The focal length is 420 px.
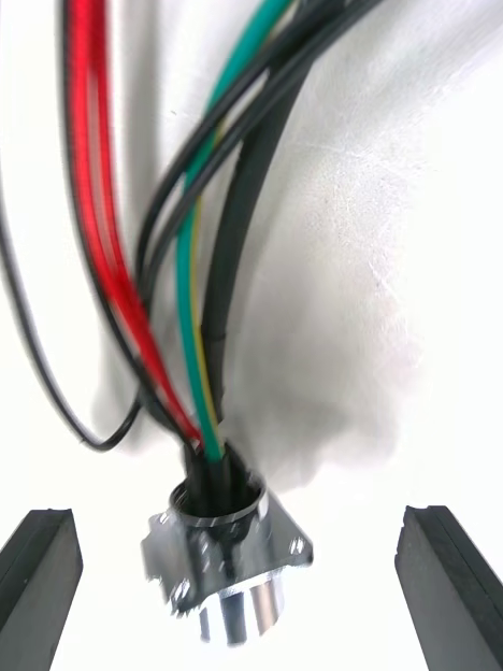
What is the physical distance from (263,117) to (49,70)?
32 mm

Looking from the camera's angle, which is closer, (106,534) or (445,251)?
(445,251)

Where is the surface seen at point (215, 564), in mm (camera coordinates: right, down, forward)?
(-7, 43, 80)

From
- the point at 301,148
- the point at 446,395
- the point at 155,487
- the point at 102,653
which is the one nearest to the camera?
the point at 301,148

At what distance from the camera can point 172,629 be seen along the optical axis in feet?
0.48

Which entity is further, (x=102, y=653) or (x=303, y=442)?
(x=102, y=653)

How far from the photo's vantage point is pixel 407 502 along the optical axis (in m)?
0.10

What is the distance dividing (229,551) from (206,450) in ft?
0.07

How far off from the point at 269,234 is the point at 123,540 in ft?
0.33

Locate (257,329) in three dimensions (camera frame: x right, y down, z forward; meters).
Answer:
(0.001, -0.001, 0.079)

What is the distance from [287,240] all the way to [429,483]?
0.07m

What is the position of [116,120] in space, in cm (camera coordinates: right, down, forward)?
(-2.1, -3.3, 6.3)

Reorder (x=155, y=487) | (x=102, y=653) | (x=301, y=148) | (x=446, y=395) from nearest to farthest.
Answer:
(x=301, y=148) < (x=446, y=395) < (x=155, y=487) < (x=102, y=653)

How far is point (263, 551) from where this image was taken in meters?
0.08

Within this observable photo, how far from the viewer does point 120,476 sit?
10.6cm

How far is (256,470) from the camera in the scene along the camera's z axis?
0.328 feet

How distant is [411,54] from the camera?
0.06m

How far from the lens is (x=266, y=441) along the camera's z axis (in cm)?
9.4

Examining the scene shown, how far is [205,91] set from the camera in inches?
2.38

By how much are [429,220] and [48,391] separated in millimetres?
81

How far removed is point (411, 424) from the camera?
3.50 inches

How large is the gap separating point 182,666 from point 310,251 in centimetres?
17.3
